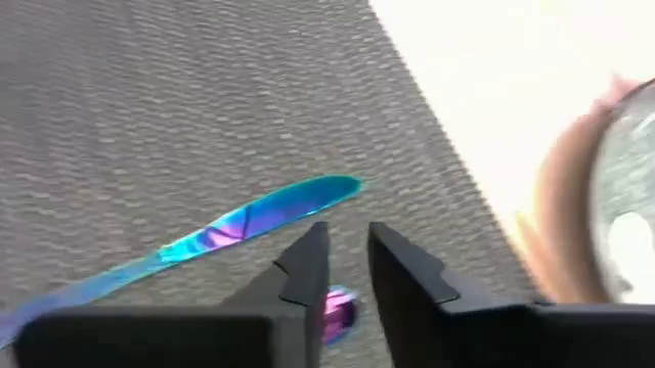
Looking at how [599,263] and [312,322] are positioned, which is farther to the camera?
[599,263]

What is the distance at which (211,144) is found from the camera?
0.198 metres

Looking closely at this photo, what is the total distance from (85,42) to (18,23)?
0.135ft

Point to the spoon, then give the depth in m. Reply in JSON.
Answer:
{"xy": [337, 308], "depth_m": 0.185}

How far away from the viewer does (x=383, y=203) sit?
0.654 feet

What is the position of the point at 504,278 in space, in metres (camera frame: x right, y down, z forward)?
(0.106, 0.056, 0.196)

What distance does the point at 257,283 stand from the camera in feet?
0.215

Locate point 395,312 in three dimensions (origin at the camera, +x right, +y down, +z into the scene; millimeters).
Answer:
(17, 31, 80)

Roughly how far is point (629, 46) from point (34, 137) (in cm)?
39.7

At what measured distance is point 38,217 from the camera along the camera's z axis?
0.182m

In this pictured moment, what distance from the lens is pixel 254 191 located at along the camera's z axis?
195mm

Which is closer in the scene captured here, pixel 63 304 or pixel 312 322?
pixel 312 322

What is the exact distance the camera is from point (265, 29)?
0.217 meters

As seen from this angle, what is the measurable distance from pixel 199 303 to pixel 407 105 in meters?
0.171

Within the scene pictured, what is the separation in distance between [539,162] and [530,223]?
1.63 inches

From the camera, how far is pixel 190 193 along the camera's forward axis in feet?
0.628

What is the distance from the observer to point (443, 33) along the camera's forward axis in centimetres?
22.7

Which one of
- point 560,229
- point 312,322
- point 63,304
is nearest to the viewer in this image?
point 312,322
